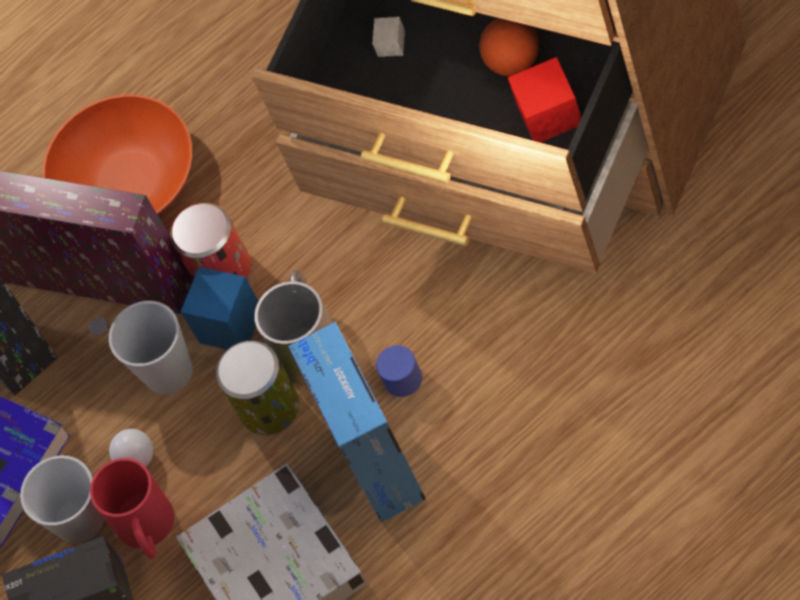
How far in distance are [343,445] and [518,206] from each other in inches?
12.89

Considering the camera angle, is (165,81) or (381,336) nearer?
(381,336)

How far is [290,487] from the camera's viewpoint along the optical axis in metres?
3.423

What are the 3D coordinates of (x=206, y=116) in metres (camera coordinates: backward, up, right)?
(-3.728, 0.230, -0.243)

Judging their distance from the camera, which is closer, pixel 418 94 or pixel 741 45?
pixel 418 94

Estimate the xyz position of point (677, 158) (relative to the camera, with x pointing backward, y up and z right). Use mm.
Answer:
(-3476, 165, 324)

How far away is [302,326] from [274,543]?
295 millimetres

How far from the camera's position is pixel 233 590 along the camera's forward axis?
337.8 cm

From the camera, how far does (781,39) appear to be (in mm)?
3602

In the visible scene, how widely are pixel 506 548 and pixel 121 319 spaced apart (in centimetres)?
53.4

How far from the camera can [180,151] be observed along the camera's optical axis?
3686mm

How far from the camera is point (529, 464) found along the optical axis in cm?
341.4

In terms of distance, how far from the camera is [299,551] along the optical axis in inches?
133.19

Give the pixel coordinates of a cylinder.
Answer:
[399,371]

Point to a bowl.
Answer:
(123, 148)

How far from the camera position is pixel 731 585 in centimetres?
329.4

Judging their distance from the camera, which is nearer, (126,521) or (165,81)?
(126,521)

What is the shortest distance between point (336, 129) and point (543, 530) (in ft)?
1.679

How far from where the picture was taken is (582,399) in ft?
11.277
